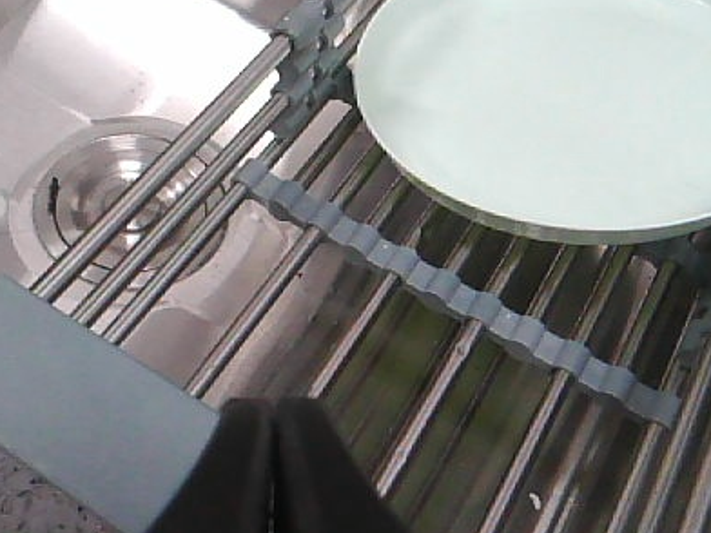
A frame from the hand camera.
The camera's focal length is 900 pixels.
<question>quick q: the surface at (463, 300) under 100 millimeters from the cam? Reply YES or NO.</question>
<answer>NO</answer>
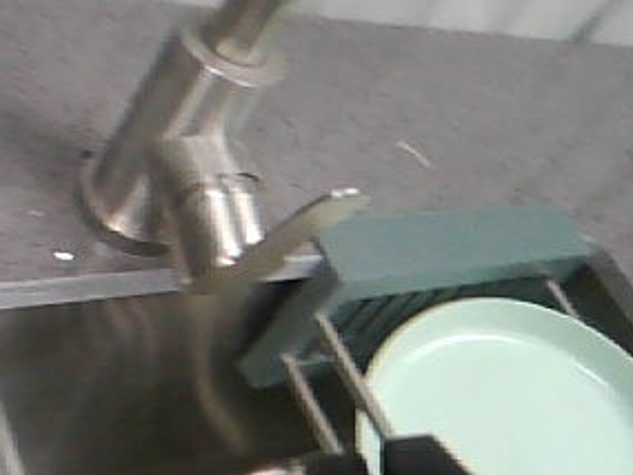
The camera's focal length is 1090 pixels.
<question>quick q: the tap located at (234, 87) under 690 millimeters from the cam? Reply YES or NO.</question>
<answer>YES</answer>
